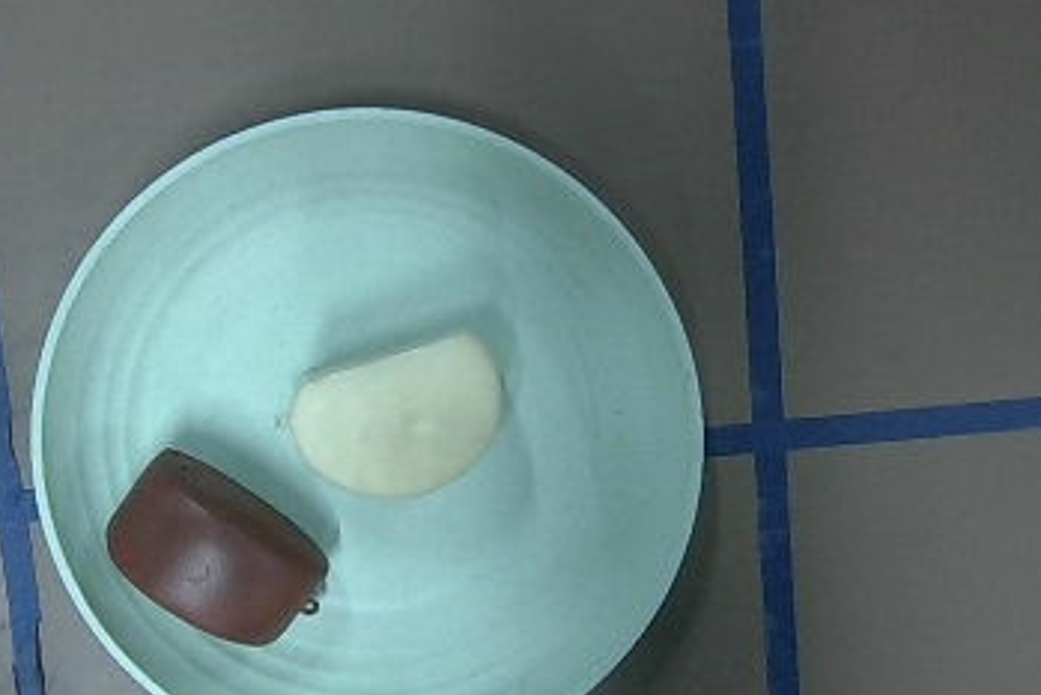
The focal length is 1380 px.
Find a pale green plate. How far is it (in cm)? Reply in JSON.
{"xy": [344, 234], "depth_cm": 42.5}
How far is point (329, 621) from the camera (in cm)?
44.2
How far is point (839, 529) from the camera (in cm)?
44.3
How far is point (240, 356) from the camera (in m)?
0.430
